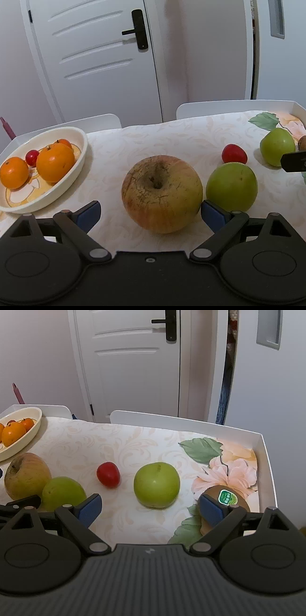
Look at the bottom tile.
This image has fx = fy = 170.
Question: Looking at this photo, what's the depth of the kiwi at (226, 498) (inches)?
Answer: 6.6 in

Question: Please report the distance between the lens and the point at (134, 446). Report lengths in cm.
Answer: 28.6 cm

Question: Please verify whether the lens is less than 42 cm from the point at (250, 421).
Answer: Yes

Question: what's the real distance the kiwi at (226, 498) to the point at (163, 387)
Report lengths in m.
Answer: 1.090 m

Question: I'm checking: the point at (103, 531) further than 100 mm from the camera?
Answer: Yes

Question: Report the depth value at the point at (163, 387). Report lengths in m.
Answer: 1.107 m

